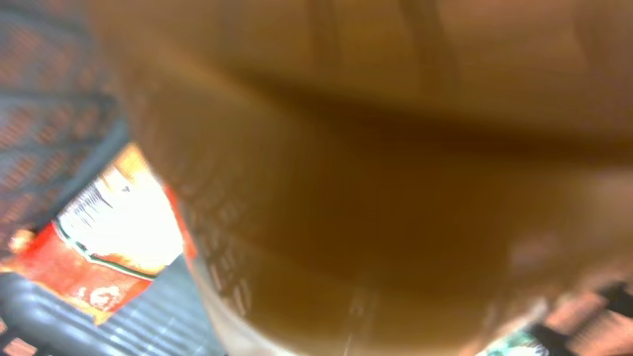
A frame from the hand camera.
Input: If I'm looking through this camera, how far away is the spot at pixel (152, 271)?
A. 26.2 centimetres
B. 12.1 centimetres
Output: A. 26.2 centimetres
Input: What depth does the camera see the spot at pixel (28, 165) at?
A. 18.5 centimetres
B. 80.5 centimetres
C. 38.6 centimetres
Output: A. 18.5 centimetres
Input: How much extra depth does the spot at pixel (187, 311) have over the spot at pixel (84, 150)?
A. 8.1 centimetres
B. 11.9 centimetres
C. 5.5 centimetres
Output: A. 8.1 centimetres
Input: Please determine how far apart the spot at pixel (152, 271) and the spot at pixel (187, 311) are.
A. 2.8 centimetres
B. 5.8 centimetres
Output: B. 5.8 centimetres
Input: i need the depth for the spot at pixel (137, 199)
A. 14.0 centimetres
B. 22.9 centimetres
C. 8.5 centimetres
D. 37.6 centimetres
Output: B. 22.9 centimetres
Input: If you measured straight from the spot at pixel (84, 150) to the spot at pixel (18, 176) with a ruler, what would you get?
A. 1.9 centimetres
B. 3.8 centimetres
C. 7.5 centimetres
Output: B. 3.8 centimetres
